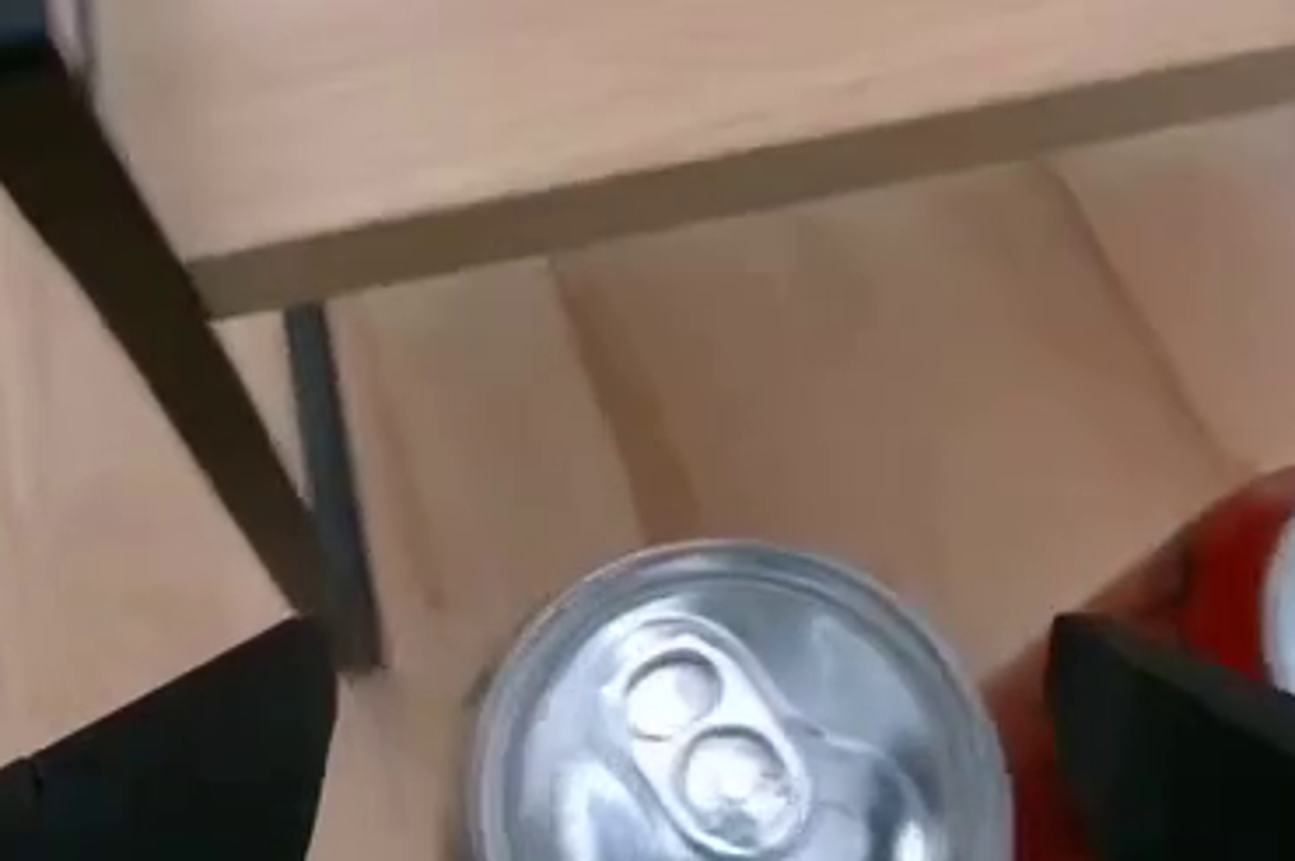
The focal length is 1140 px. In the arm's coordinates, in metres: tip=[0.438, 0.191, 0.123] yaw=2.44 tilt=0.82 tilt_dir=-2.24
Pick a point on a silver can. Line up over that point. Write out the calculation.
Silver can: at (740, 785)
Going straight down, the gripper lands at: (693, 695)
Error right in the picture: about 0.004 m
Error up in the picture: about -0.010 m
Picture right, in the arm's axes = (cos(yaw), sin(yaw)) = (cos(2.44), sin(2.44)) = (-0.764, 0.645)
Picture up, in the arm's axes = (-sin(yaw), cos(yaw)) = (-0.645, -0.764)
Move = error right * picture right + error up * picture up = 0.004 * (-0.764, 0.645) + (-0.010) * (-0.645, -0.764) = (0.003, 0.010) m
Target = tip + move = (0.438, 0.191) + (0.003, 0.010) = (0.441, 0.201) m
Distance to move = sqrt(0.003^2 + 0.010^2) = 0.010 m
Lined up before the move (within 0.02 m)? 0.010 < 0.02, so yes
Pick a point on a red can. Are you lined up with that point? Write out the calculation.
Red can: at (1191, 593)
Going straight down, the gripper lands at: (693, 695)
Error right in the picture: about 0.062 m
Error up in the picture: about 0.015 m
Picture right, in the arm's axes = (cos(yaw), sin(yaw)) = (cos(2.44), sin(2.44)) = (-0.764, 0.645)
Picture up, in the arm's axes = (-sin(yaw), cos(yaw)) = (-0.645, -0.764)
Move = error right * picture right + error up * picture up = 0.062 * (-0.764, 0.645) + 0.015 * (-0.645, -0.764) = (-0.057, 0.029) m
Target = tip + move = (0.438, 0.191) + (-0.057, 0.029) = (0.381, 0.220) m
Distance to move = sqrt((-0.057)^2 + 0.029^2) = 0.064 m
Lined up (within 0.02 m)? 0.064 >= 0.02, so no
